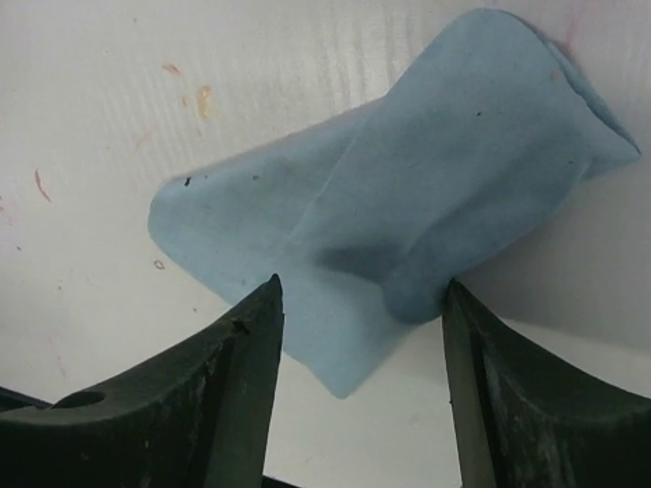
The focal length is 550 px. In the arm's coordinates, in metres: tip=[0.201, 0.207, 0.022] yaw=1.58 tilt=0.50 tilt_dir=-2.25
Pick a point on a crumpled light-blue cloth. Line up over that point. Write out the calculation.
Crumpled light-blue cloth: pixel (395, 198)
Where the gripper would land: (375, 274)
Error right in the image ≈ 0.006 m
Error up in the image ≈ 0.027 m
Image right, in the arm's axes = (cos(yaw), sin(yaw)) = (cos(1.58), sin(1.58)) = (-0.009, 1.000)
Image up, in the arm's axes = (-sin(yaw), cos(yaw)) = (-1.000, -0.009)
Move = error right × image right + error up × image up = 0.006 × (-0.009, 1.000) + 0.027 × (-1.000, -0.009) = (-0.027, 0.006) m
Goal = tip + move = (0.201, 0.207) + (-0.027, 0.006) = (0.174, 0.213) m
Length of the move = √((-0.027)² + 0.006²) = 0.028 m
Already lined up (within 0.02 m)? 0.028 ≥ 0.02, so no
